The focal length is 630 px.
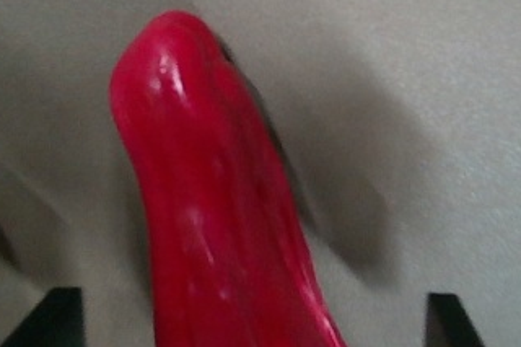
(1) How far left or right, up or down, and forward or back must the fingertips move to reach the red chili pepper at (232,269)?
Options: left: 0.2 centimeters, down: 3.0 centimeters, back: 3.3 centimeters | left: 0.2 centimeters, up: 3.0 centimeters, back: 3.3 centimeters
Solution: left: 0.2 centimeters, up: 3.0 centimeters, back: 3.3 centimeters
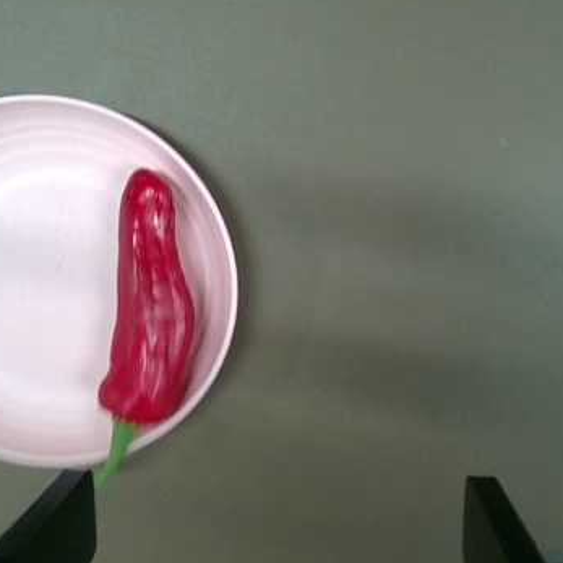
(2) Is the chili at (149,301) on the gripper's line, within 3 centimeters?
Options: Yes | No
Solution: No
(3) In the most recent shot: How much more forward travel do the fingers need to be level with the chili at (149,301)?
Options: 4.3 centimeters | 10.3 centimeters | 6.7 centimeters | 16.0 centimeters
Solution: 16.0 centimeters
